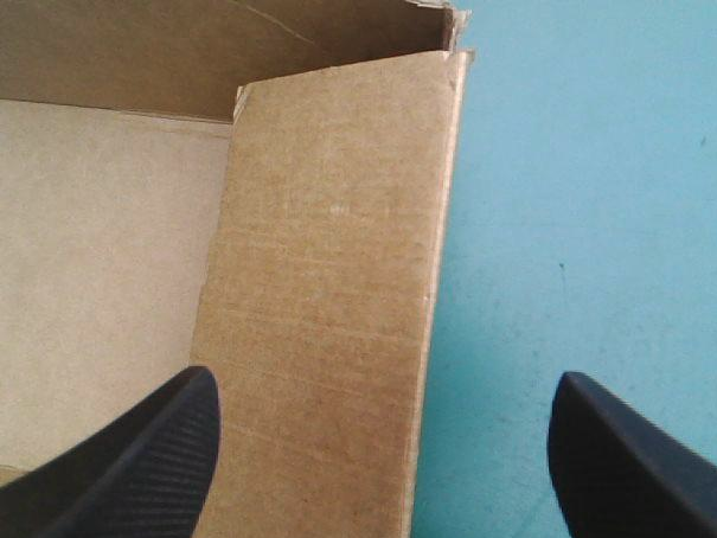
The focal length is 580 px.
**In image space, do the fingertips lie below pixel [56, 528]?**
No

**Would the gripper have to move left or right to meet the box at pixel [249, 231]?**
Left

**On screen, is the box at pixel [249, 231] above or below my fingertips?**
Above

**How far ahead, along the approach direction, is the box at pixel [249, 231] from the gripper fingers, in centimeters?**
Around 7.9 centimeters

